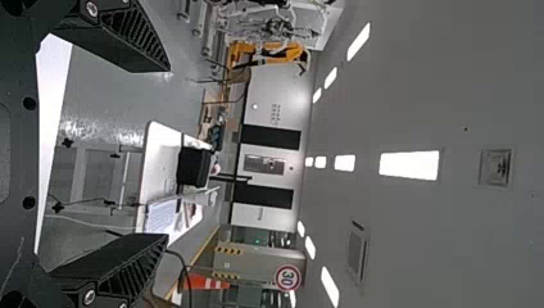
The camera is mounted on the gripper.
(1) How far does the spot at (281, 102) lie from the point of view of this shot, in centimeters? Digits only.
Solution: 856.6
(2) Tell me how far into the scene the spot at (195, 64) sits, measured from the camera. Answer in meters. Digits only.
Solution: 3.995
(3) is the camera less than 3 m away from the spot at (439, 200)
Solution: yep
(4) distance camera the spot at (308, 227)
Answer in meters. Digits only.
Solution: 7.554
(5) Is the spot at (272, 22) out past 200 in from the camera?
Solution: nope
